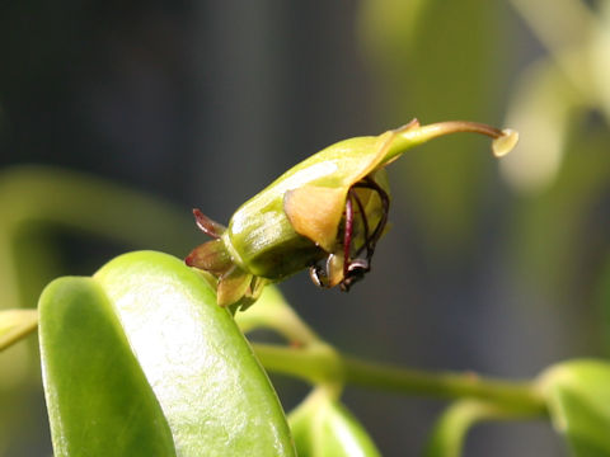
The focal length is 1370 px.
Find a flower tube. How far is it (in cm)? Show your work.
Position in the image: (318, 216)
Opposite edges: (214, 277), (508, 130)
Size in pixels = √((508 - 214)² + (277 - 130)²) = 329 px
Physical size ≈ 2.5 cm
Distance from the camera = focal length × physical size / size in pixels = 1370 × 2.5 / 329 = 10.4 cm
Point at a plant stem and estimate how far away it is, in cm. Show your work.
Position in the image: (398, 377)
Opposite edges: (256, 352), (543, 403)
Size in pixels = √((543 - 256)² + (403 - 352)²) = 291 px
Physical size ≈ 2.6 cm
Distance from the camera = focal length × physical size / size in pixels = 1370 × 2.6 / 291 = 12.2 cm
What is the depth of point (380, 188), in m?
0.101
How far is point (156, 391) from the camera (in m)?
0.101
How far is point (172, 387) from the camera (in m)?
0.101
